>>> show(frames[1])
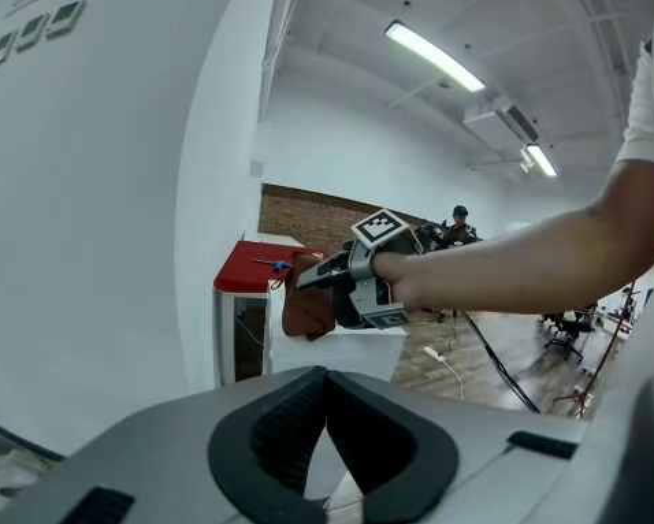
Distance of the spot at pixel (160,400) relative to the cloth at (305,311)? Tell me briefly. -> Approximately 1.5ft.
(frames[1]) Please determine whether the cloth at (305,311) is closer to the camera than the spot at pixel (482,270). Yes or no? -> No
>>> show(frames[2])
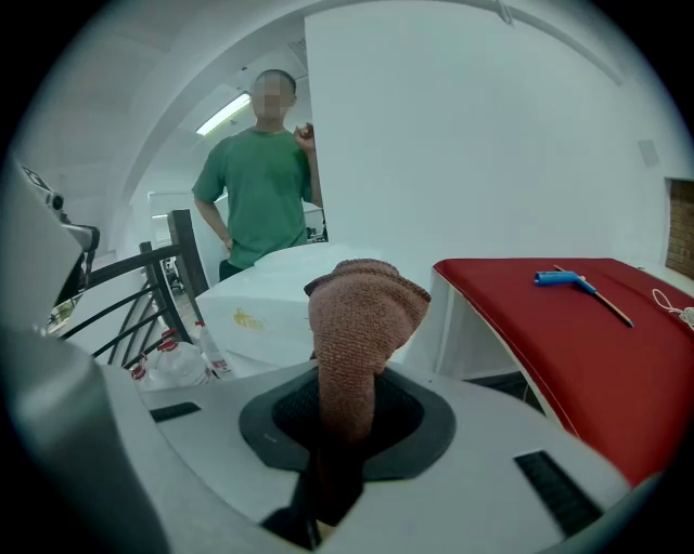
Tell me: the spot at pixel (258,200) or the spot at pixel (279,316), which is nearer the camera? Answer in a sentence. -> That's the spot at pixel (279,316).
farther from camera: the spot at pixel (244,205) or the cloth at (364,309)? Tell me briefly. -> Looks like the spot at pixel (244,205).
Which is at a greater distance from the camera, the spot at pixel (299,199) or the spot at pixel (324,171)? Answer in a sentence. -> The spot at pixel (299,199) lies farther out.
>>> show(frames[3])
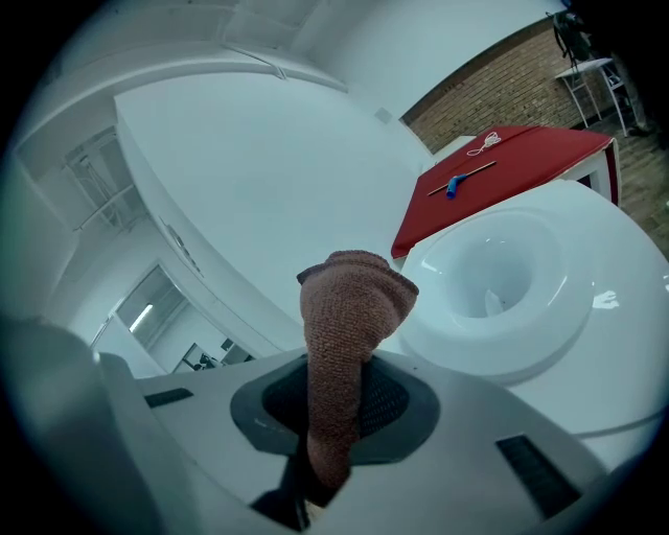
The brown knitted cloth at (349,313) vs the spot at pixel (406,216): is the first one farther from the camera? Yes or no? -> No
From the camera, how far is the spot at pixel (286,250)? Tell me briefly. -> About 1.1ft.
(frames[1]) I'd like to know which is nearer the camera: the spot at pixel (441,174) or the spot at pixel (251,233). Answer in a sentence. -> The nearer one is the spot at pixel (251,233).
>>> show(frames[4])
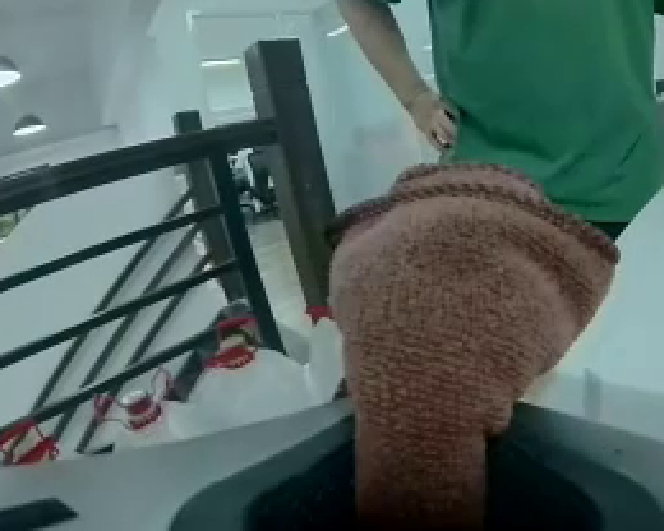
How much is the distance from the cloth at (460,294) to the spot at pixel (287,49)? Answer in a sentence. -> I'd say 4.4ft.
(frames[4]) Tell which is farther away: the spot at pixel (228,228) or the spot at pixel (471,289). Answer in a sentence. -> The more distant is the spot at pixel (228,228).
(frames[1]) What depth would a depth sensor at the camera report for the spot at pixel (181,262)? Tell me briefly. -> 1.2ft from the camera.
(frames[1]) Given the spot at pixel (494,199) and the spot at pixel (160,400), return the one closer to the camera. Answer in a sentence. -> I'd say the spot at pixel (160,400).
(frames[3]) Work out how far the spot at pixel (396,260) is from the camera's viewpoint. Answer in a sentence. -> The camera is 1.8ft from the spot at pixel (396,260).
